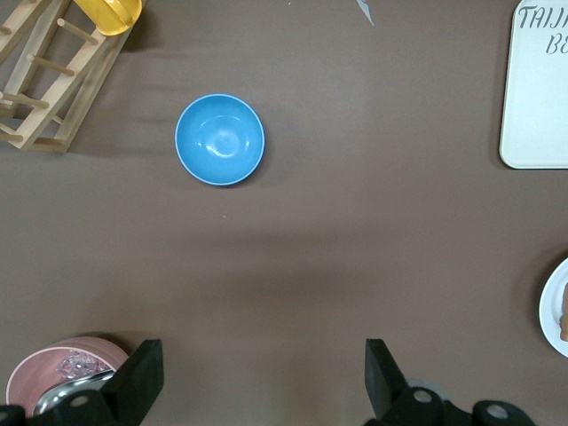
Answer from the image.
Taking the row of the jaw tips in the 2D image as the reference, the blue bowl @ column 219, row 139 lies above it.
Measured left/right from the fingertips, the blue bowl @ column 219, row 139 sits 9.8 cm to the left.
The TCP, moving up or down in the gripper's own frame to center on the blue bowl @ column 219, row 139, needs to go 15.1 cm up.
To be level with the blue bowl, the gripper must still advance 39.8 cm.
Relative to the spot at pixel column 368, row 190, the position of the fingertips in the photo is lower.
